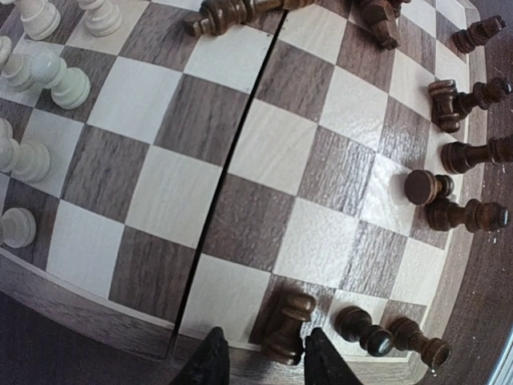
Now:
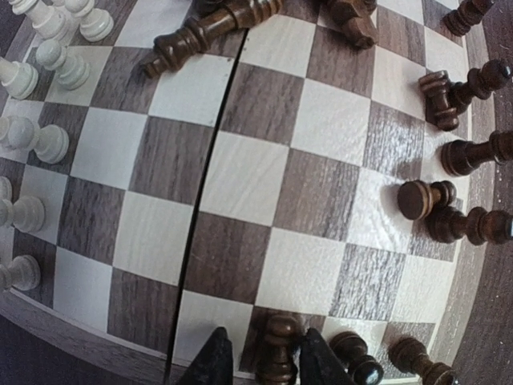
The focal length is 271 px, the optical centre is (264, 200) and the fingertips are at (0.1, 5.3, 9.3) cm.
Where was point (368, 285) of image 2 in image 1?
[374, 263]
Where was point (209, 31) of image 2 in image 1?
[257, 4]
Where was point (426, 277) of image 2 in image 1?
[422, 260]
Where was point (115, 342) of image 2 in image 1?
[117, 310]
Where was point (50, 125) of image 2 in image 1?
[74, 68]
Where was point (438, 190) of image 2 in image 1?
[440, 182]
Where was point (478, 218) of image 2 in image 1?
[475, 208]
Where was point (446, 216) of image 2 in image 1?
[444, 206]
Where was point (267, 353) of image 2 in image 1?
[279, 325]
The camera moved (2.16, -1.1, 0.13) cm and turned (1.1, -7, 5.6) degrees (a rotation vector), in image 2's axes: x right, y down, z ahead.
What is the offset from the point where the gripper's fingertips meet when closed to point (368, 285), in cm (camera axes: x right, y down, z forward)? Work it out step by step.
Same point in image 1: (374, 263)
Lens distortion: large, but it mostly cancels out here
Corrected for the turn = (374, 263) rotated by (-1.1, 7, -5.6) degrees = (422, 259)
Shift in x = 422 - 368 = 54 px
Pixels from centre = 422 - 264 = 158 px
Depth = (focal length * move right - pixels from centre * move ahead) / shift = (271 * 2.16 - 158 * 0.13) / 54 = (585.36 - 20.54) / 54 = 564.82 / 54 = 10.5 cm
Right of the camera ≈ 4.4 cm
Down from the camera ≈ 3.6 cm
Offset = (right, down, depth) - fingertips = (4.4, 3.6, 10.5) - (0.1, 5.3, 9.3) = (4.3, -1.7, 1.2) cm
Between the fingers? no
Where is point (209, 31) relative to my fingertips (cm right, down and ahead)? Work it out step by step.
Same point in image 1: (257, 4)
Lens distortion: large, but it mostly cancels out here
Corrected for the turn = (257, 4) rotated by (-1.1, 7, -5.6) degrees = (271, 12)
Shift in x = 271 - 209 = 62 px
Pixels from centre = 271 - 264 = 7 px
Depth = (focal length * move right - pixels from centre * move ahead) / shift = (271 * 2.16 - 7 * 0.13) / 62 = (585.36 - 0.91) / 62 = 584.45 / 62 = 9.4 cm
Right of the camera ≈ -2.2 cm
Down from the camera ≈ -6.9 cm
Offset = (right, down, depth) - fingertips = (-2.2, -6.9, 9.4) - (0.1, 5.3, 9.3) = (-2.3, -12.2, 0.1) cm
Between the fingers? no
